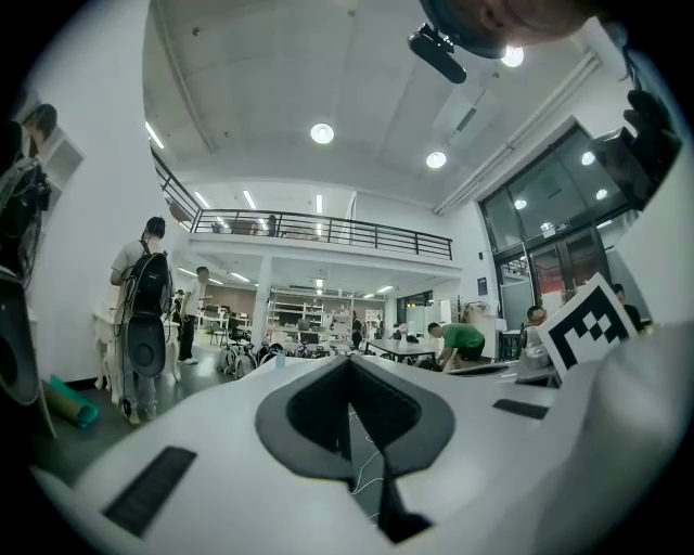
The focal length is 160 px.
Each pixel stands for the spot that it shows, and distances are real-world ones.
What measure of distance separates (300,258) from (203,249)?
8.256ft

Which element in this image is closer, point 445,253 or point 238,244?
point 238,244

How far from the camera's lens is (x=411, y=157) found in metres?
3.973

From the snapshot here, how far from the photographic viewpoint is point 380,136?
11.598ft

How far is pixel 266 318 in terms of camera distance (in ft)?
10.678

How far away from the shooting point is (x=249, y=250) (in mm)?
3432

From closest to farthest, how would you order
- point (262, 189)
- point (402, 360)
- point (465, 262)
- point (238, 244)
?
point (402, 360), point (238, 244), point (465, 262), point (262, 189)

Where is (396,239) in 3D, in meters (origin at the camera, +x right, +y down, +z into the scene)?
(1.378, -1.036, 4.331)

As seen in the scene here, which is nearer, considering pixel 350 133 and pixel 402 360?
pixel 402 360

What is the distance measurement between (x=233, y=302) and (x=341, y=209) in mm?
6529

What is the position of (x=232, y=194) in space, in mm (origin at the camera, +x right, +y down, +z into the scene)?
(-4582, -3320, 5427)

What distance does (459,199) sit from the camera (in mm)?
4035

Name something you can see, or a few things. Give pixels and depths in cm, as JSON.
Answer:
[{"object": "vase", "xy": [280, 359], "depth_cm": 83.1}]

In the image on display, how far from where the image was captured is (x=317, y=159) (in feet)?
13.555

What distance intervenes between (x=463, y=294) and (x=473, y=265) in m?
0.853

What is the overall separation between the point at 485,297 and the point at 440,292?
1.629 metres

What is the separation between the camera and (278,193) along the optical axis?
557.6cm

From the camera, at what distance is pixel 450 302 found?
13.575ft
